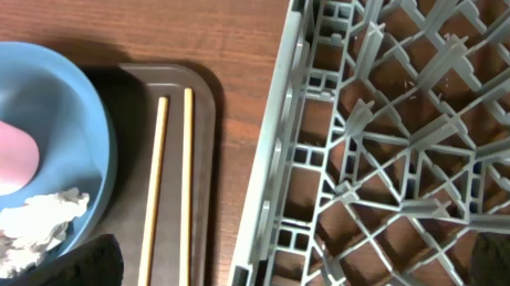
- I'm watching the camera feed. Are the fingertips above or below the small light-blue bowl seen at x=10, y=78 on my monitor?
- Below
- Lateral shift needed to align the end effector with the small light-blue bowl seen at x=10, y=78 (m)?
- Left: 0.248 meters
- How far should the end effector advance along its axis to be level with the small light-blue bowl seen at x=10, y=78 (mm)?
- 233 millimeters
